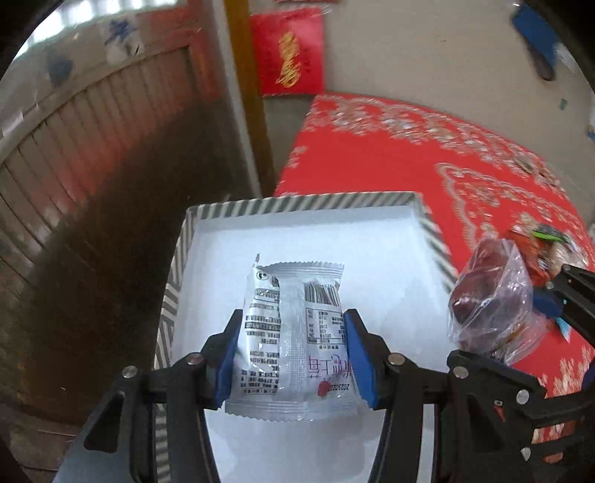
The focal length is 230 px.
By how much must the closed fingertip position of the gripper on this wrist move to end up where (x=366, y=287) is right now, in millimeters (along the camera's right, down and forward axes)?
(61, -8, 53)

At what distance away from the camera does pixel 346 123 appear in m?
0.361

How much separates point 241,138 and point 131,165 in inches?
14.82

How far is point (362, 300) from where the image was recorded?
0.177 m

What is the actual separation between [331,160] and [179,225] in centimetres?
29.9

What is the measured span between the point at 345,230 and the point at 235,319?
0.149 metres

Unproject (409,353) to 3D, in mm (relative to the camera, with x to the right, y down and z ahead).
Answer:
(89, 76, 149)

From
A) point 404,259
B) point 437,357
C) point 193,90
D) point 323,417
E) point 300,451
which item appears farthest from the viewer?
point 193,90

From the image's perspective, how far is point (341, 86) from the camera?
0.474 m

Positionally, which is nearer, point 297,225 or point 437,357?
point 437,357

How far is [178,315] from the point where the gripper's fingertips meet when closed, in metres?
0.097

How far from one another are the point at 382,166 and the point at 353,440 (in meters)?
0.311

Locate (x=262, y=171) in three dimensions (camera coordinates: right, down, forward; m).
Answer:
(-0.102, -0.272, 0.696)

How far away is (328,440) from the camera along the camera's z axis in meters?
0.119

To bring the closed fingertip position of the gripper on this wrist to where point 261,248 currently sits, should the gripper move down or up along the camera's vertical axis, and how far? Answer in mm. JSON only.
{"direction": "up", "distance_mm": 42}

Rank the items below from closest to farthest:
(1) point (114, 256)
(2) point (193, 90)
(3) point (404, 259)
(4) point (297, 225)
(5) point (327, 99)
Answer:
(3) point (404, 259)
(4) point (297, 225)
(1) point (114, 256)
(2) point (193, 90)
(5) point (327, 99)

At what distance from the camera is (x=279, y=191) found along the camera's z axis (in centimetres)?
25.8

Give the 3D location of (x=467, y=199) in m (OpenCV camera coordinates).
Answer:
(0.241, -0.079, 0.243)

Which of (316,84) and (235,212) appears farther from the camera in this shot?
(316,84)

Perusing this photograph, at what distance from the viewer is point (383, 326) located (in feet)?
0.536

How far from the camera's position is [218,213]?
0.205 meters

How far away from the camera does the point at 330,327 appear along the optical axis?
105 mm

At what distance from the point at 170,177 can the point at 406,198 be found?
1.214ft

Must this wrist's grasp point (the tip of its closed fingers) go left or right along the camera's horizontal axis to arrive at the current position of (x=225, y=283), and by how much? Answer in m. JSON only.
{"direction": "left", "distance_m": 0.058}

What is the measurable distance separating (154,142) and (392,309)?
15.65 inches

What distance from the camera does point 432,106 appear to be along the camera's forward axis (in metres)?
0.447

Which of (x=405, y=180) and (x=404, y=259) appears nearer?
(x=404, y=259)
